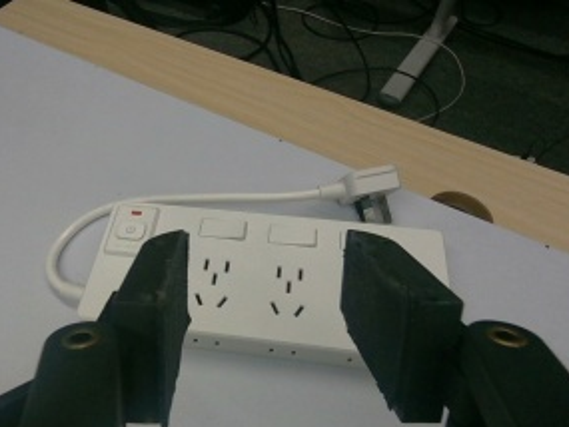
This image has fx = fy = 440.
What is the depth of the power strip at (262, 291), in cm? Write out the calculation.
Actual span ≈ 8.8 cm
Edges: (256, 354), (270, 215)
Span in pixels = √((270 − 256)² + (354 − 215)²) = 140 px
Distance from the camera = focal length × actual span ÷ span in pixels = 440 × 8.8 ÷ 140 = 27.7 cm
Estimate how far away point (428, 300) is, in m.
0.071
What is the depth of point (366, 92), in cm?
137.2
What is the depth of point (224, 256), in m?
0.267
